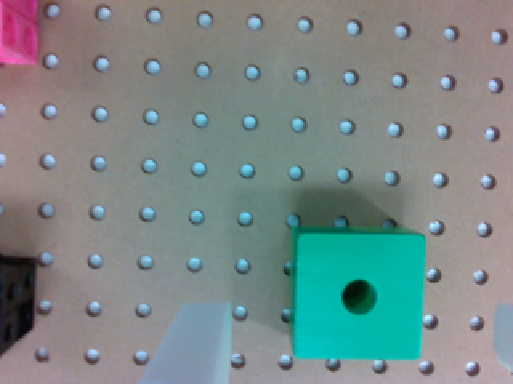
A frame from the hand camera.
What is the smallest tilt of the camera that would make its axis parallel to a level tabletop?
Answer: 86°
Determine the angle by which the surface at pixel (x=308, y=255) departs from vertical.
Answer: 89°
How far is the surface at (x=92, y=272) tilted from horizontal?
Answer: 0°
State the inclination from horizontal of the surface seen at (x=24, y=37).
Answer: 88°
